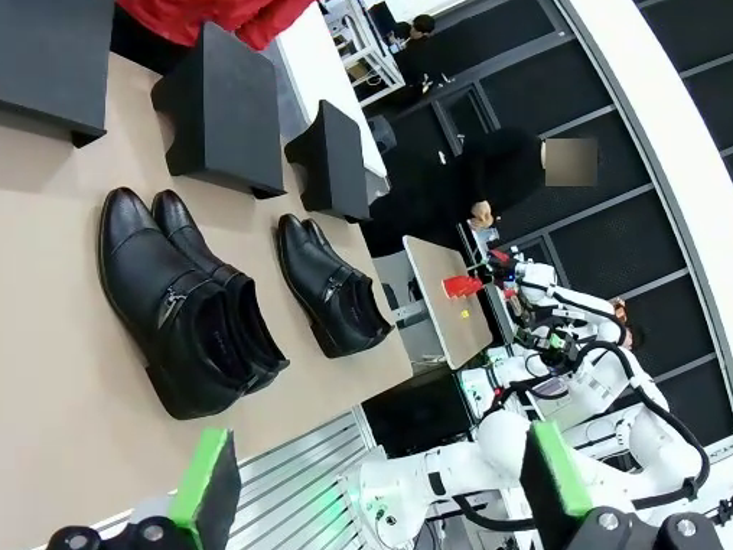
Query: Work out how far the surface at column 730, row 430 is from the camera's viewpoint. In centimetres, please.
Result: roughly 346.8 cm
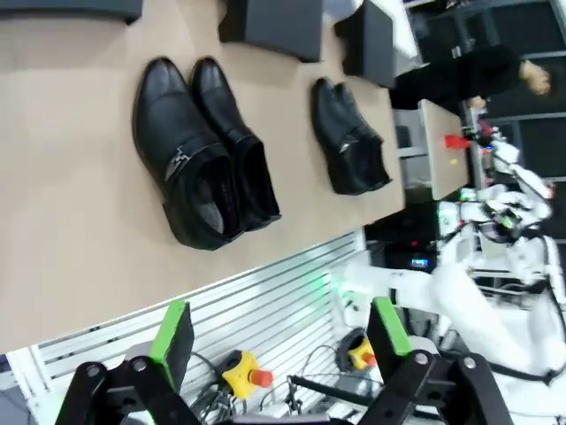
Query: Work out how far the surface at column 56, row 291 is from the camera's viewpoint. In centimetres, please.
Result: roughly 30.6 cm
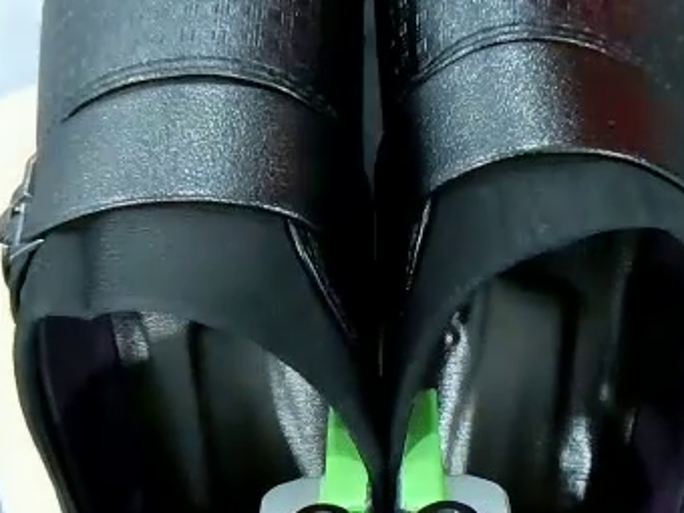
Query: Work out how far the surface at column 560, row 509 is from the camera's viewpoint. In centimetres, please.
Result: roughly 14.8 cm
